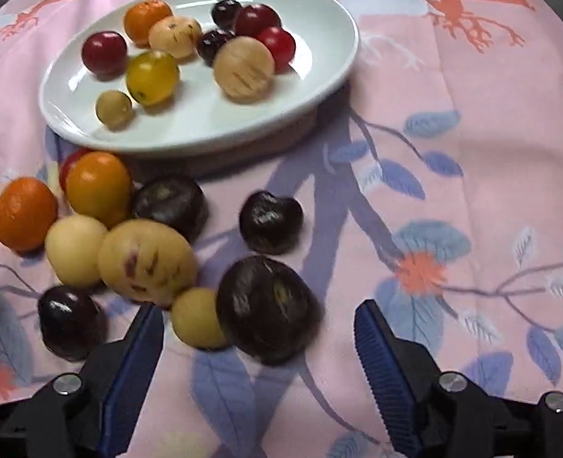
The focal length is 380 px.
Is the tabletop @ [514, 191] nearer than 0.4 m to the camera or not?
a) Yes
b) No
a) Yes

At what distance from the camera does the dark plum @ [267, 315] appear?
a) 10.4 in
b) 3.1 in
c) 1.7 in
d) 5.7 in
d) 5.7 in

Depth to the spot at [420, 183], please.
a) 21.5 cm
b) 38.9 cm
a) 21.5 cm

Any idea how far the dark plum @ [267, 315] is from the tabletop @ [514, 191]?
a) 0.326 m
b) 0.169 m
b) 0.169 m

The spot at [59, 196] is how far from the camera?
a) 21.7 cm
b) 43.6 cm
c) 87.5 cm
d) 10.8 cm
a) 21.7 cm

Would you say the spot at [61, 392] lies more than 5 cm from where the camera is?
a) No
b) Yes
b) Yes

